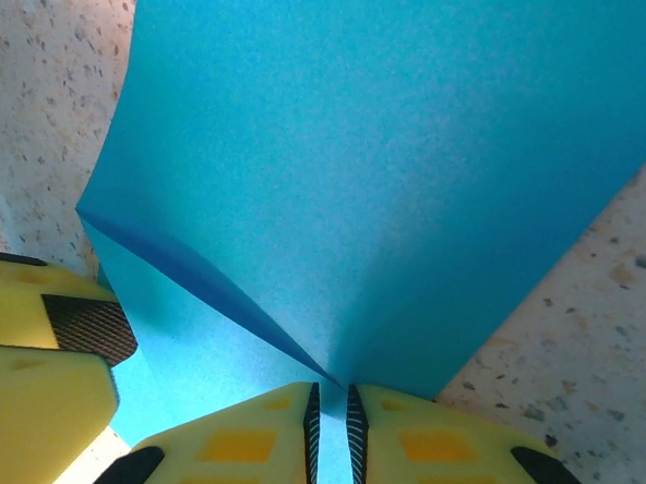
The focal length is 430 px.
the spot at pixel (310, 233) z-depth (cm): 8.5
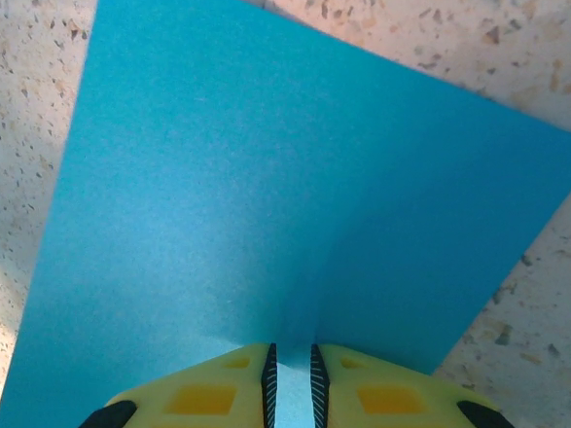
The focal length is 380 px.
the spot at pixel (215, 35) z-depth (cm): 7.8
